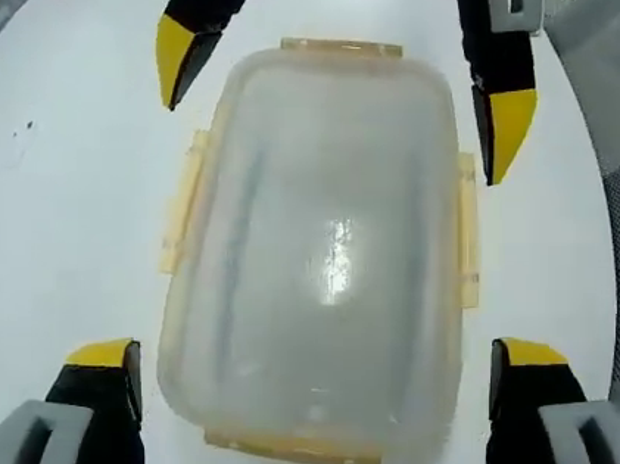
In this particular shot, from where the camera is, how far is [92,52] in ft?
0.854

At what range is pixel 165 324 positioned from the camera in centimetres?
17.4

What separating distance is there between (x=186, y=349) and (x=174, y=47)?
16.3 centimetres

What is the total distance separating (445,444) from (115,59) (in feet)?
1.429

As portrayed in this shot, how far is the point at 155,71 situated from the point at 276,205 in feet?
0.601

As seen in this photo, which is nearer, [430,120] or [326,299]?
[326,299]

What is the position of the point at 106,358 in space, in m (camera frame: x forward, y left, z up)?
(0.079, 0.066, -0.042)

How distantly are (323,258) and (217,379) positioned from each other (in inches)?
3.81

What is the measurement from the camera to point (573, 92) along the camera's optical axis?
0.203 metres

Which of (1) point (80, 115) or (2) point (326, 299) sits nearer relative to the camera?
(2) point (326, 299)

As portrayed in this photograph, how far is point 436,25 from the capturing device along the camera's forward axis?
228mm

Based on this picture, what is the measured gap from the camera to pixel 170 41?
10.7cm

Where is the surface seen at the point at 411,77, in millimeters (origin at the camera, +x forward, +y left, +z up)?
(211, -78, 119)

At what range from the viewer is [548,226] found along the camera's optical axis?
172mm

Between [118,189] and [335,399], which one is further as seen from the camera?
[118,189]

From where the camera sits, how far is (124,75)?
237 mm

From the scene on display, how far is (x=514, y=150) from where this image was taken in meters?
0.106
